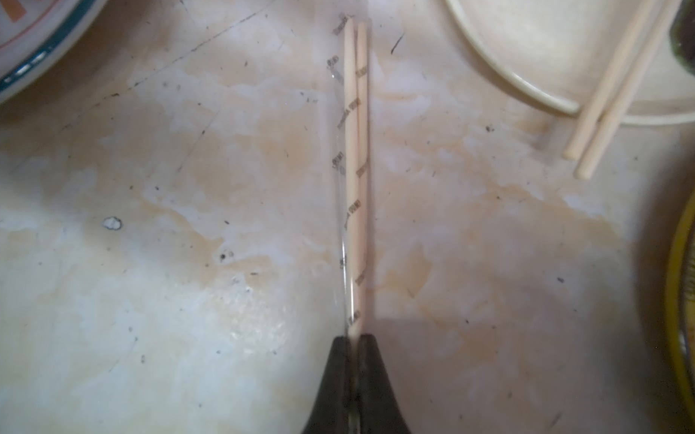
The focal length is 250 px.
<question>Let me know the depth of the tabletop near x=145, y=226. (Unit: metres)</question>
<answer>around 0.108 m</answer>
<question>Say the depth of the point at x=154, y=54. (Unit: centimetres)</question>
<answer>around 11.4 cm</answer>
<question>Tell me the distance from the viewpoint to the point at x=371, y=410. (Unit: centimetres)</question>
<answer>around 6.6 cm</answer>
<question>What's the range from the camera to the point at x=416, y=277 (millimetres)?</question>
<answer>around 106 mm</answer>
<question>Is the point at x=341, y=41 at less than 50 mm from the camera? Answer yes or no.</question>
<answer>no</answer>
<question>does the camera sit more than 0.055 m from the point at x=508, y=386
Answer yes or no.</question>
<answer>yes</answer>
